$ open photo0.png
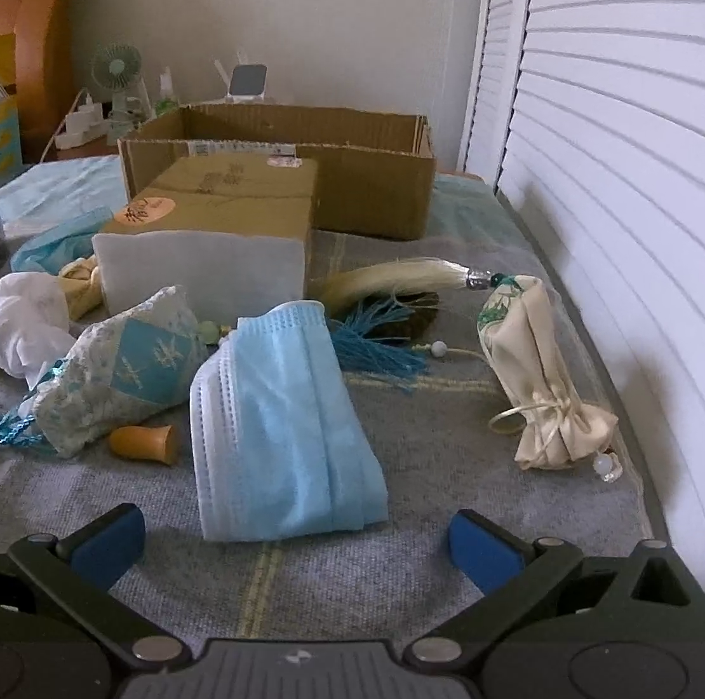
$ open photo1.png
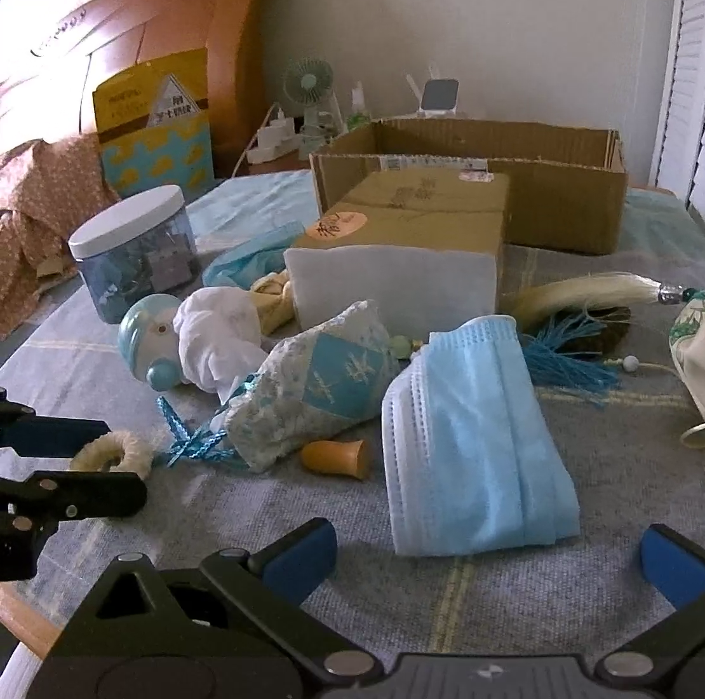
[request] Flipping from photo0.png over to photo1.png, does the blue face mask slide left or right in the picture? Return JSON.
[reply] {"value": "right"}
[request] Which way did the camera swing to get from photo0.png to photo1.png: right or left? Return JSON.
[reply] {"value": "left"}
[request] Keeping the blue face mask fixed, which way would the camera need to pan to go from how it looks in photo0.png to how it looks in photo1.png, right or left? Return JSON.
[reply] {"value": "left"}
